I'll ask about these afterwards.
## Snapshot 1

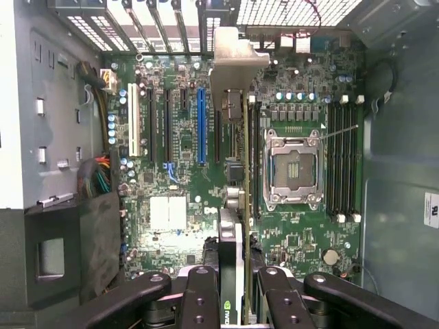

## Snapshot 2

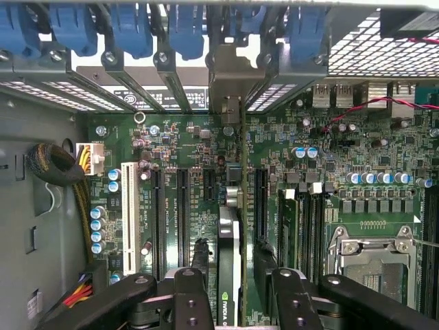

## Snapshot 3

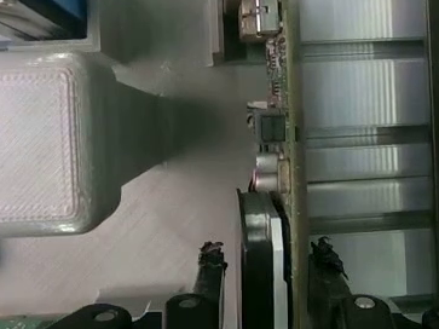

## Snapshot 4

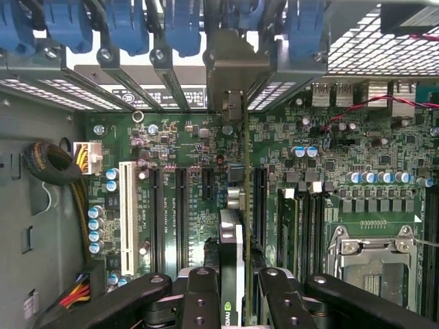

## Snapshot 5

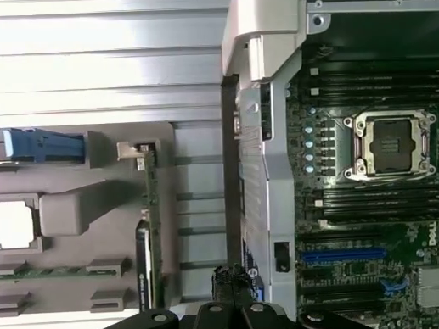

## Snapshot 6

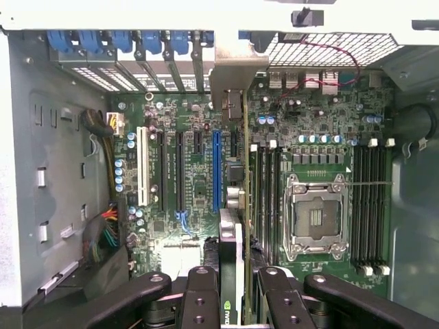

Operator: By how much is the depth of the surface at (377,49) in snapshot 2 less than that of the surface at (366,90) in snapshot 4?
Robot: 5.6 centimetres
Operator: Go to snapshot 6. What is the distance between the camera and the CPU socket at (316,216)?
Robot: 31.4 centimetres
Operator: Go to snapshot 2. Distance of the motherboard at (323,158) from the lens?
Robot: 21.9 centimetres
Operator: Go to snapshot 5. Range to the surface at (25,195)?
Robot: 34.6 centimetres
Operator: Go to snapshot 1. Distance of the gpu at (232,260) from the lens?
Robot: 13.1 centimetres
